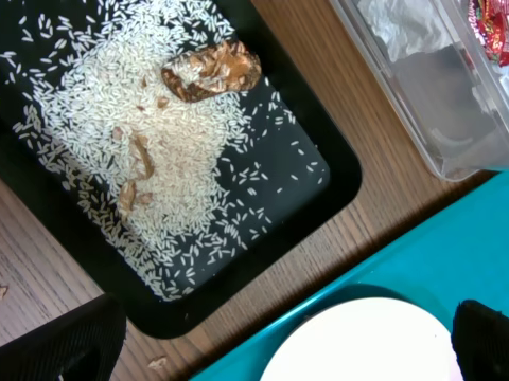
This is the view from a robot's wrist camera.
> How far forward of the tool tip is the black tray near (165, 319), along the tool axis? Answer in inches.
about 4.2 in
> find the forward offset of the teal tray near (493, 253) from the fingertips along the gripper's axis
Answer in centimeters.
about 19.0 cm
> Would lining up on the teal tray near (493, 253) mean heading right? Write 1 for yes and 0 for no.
1
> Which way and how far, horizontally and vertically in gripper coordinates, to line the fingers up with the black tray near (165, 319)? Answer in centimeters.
8.7 cm to the left, then 11.5 cm down
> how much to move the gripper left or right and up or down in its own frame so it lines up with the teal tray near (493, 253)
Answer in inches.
7.4 in to the right, then 4.7 in down
